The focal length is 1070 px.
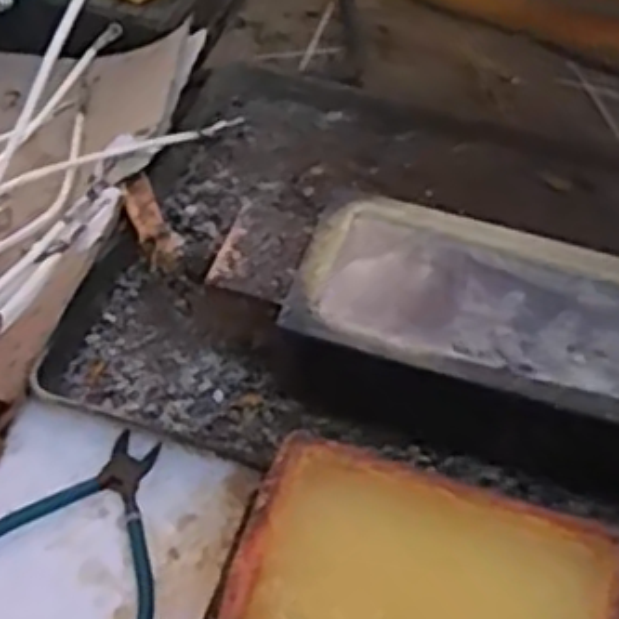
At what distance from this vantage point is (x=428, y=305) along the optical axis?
2.240 feet

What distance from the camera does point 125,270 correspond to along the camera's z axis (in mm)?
781

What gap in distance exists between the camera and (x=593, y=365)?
65.9 cm

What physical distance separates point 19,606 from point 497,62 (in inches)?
27.00

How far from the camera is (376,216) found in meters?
0.73

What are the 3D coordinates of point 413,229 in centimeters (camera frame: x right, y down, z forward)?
(7.0, -5.5, 72.5)

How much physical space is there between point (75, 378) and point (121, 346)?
0.04 m

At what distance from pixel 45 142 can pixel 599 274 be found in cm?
46.4

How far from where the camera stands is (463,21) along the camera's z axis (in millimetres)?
1071

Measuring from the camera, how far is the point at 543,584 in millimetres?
576

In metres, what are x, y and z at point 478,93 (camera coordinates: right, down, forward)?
(0.158, -0.203, 0.997)

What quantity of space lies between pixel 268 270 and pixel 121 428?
13.9 cm

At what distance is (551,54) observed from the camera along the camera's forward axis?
3.433 feet

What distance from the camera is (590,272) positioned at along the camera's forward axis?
2.359 feet

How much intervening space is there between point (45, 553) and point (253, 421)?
155 mm

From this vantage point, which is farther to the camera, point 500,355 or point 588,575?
point 500,355

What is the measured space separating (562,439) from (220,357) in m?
0.23

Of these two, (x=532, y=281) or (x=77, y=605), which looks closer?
(x=77, y=605)

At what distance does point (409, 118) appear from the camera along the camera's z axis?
3.136 ft

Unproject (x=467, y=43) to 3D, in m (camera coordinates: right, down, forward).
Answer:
(0.156, -0.263, 1.049)
